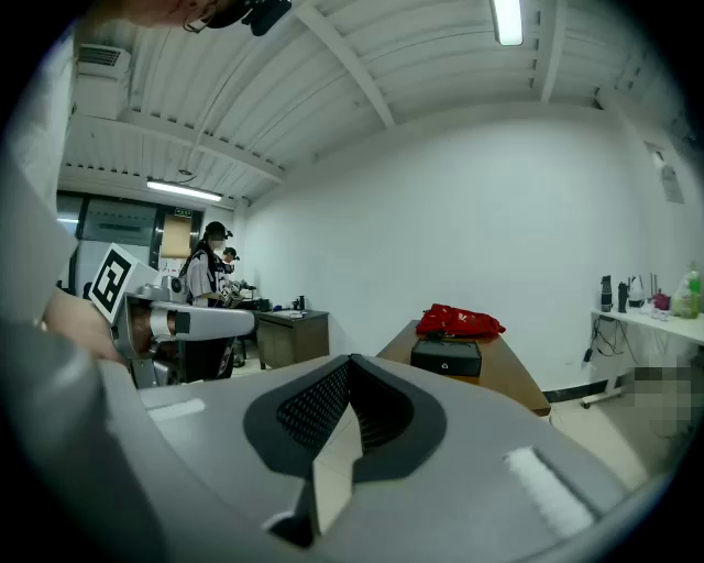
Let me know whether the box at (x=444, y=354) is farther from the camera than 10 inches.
yes
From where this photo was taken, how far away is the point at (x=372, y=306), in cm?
151.8
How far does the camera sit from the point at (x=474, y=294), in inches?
42.0
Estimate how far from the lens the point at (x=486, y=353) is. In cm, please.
56.3
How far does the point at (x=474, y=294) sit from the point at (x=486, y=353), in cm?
63.4
